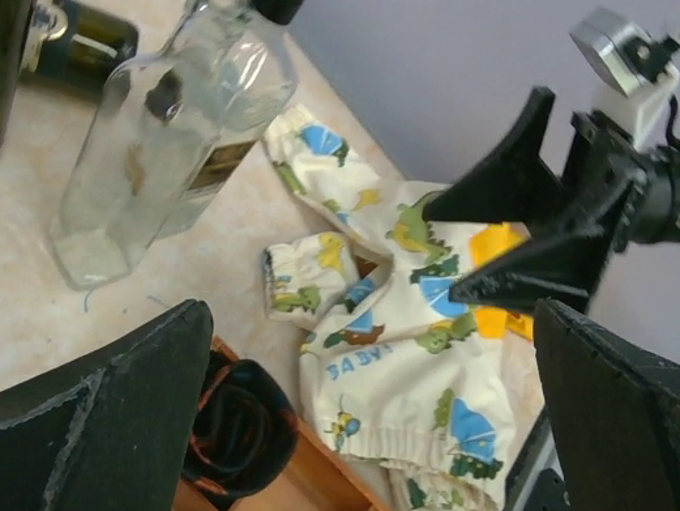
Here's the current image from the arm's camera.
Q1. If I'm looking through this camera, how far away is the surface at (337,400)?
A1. 471 mm

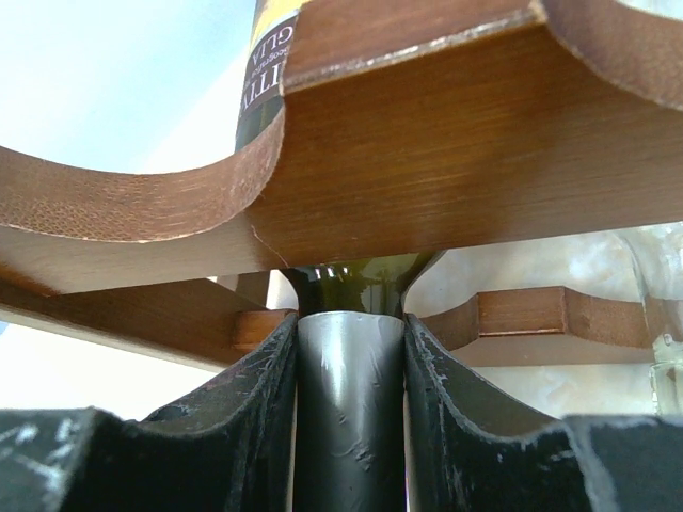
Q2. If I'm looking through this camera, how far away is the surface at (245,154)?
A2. 77 mm

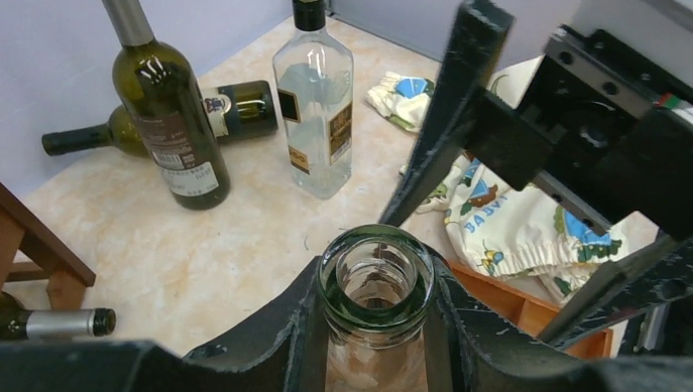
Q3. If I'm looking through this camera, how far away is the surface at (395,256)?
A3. 125 mm

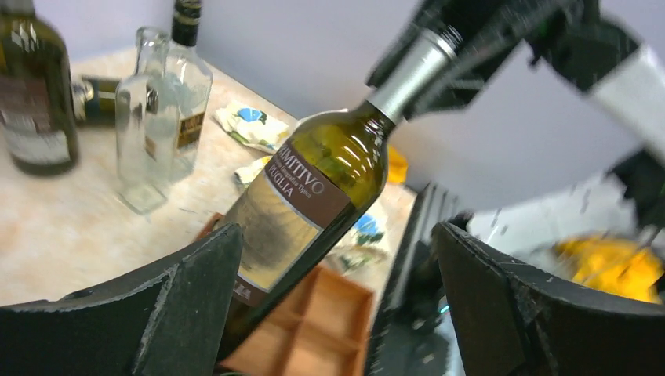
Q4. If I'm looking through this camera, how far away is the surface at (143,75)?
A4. 372 mm

